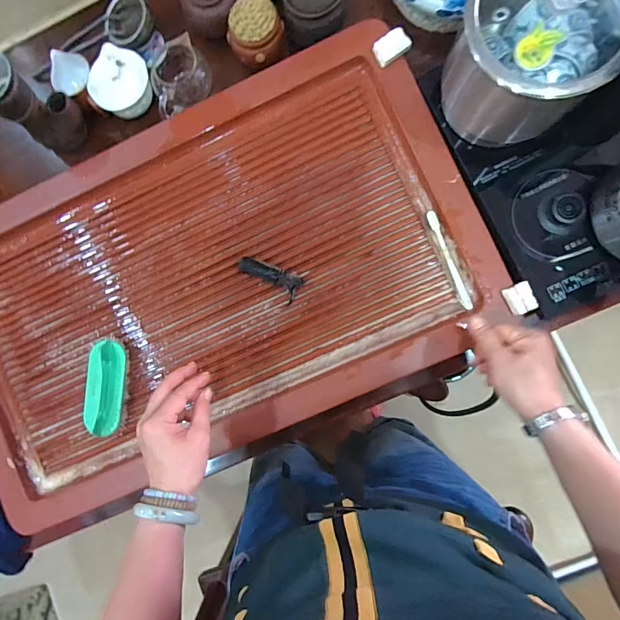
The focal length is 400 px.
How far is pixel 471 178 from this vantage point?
55.8 centimetres

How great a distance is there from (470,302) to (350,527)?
14.23 inches

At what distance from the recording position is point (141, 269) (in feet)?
1.835

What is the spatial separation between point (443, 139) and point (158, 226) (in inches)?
16.32

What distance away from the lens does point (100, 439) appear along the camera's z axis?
55.8 cm

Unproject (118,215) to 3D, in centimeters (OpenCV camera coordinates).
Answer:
(-28.1, -13.8, 56.6)

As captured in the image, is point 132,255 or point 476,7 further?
point 132,255

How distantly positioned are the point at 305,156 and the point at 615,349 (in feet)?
4.218

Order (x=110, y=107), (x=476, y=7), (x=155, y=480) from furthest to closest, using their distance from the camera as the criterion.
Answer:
(x=110, y=107) > (x=476, y=7) > (x=155, y=480)

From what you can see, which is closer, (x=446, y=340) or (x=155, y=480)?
(x=155, y=480)

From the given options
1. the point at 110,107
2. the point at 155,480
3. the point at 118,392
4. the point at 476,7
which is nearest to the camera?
the point at 155,480

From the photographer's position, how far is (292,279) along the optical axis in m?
0.541

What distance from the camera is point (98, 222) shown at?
56.6cm

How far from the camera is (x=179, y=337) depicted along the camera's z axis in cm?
55.2

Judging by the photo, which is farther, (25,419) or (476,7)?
(25,419)

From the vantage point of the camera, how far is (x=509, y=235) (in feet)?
1.790

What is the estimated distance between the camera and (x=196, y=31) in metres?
0.618

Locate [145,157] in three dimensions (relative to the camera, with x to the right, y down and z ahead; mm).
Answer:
(-243, -223, 574)

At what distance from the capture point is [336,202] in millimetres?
568

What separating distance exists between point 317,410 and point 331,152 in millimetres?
362

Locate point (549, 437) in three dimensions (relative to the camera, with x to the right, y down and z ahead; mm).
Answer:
(222, 119, 386)

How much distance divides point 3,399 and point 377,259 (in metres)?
0.587

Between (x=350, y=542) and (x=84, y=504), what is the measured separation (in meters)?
0.451
